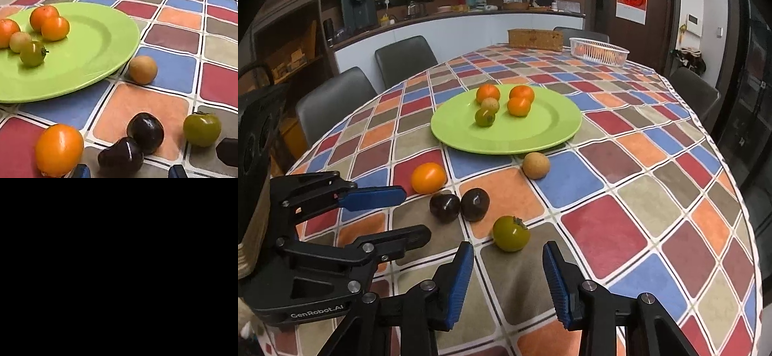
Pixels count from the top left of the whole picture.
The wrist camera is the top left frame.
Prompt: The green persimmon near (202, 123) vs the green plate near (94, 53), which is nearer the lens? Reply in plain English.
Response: The green persimmon near (202, 123) and the green plate near (94, 53) differ in depth, and the closer of them is the green persimmon.

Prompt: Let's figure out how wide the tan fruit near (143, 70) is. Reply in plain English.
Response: The span of the tan fruit near (143, 70) from edge to edge is 1.1 inches.

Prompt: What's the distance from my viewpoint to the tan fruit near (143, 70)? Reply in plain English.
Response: The tan fruit near (143, 70) appears at a camera distance of 7.9 inches.

